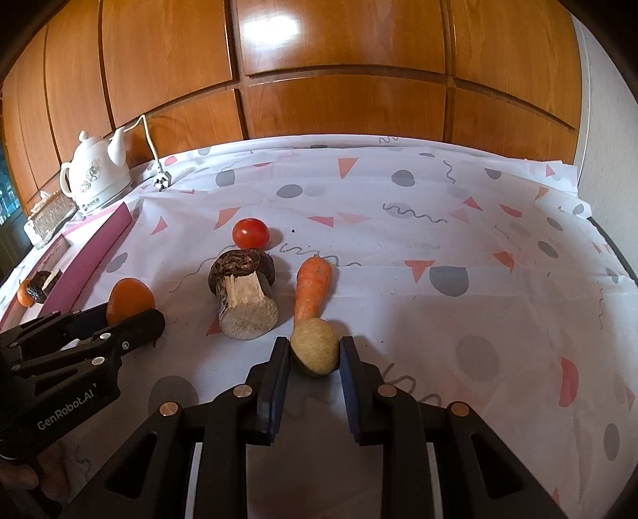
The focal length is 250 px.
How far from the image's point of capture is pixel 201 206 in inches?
10.30

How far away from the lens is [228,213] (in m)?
0.24

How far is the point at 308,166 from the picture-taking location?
0.29 meters

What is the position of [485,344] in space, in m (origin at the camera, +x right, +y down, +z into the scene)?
(0.100, 0.038, 0.114)

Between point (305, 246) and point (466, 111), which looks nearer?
point (305, 246)

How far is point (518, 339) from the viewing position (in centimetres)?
11.0

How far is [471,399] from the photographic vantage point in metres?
0.09

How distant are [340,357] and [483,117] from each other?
1.633 feet

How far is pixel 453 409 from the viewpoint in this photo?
63mm

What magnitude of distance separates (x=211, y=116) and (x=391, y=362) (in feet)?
1.69

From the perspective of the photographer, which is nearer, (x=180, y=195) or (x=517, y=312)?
(x=517, y=312)

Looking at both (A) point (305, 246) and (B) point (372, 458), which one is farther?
(A) point (305, 246)

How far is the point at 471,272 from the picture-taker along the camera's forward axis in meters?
0.16

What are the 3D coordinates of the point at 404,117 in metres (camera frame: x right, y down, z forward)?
(0.162, -0.288, 0.349)

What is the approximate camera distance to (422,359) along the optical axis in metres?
0.12

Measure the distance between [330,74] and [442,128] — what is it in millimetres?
225

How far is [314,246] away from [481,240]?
15.4 centimetres
